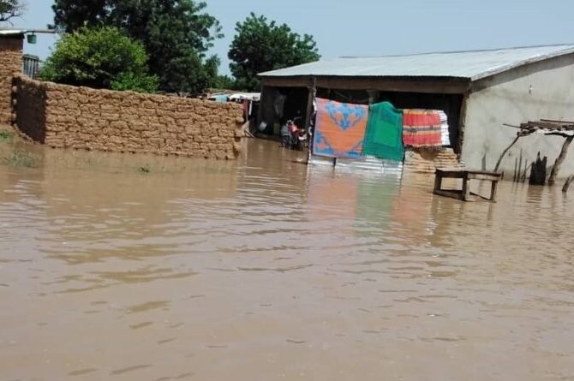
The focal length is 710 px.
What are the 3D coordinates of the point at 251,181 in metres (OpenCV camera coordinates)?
(-0.60, -0.14, 11.89)

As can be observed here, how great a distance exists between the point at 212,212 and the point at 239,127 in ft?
22.2

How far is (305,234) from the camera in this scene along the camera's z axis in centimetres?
745

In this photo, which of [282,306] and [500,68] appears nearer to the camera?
[282,306]

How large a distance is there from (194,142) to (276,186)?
351cm

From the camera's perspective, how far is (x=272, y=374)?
11.8 feet

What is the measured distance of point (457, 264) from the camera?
6602mm

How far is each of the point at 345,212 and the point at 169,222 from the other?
281cm

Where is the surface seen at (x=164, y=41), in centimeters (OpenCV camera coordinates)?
(-553, -675, 3192)

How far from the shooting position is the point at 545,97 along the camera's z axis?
62.3ft

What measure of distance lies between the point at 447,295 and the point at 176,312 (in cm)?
219

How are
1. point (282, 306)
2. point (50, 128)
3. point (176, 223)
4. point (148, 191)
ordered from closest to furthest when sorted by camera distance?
point (282, 306), point (176, 223), point (148, 191), point (50, 128)

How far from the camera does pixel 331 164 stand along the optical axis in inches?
635

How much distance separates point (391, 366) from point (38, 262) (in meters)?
2.78

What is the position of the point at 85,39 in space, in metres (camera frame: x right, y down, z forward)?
(-5.61, -4.19, 19.61)

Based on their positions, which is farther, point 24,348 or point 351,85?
point 351,85

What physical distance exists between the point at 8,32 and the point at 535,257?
1476 cm

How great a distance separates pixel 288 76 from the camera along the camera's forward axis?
2573 cm

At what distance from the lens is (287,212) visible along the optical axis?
349 inches

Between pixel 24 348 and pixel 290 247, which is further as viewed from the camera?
pixel 290 247

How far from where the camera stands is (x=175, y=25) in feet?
104

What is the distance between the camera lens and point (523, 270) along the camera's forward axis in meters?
6.66

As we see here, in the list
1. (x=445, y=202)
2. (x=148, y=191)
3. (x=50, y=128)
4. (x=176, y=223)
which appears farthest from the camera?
(x=50, y=128)
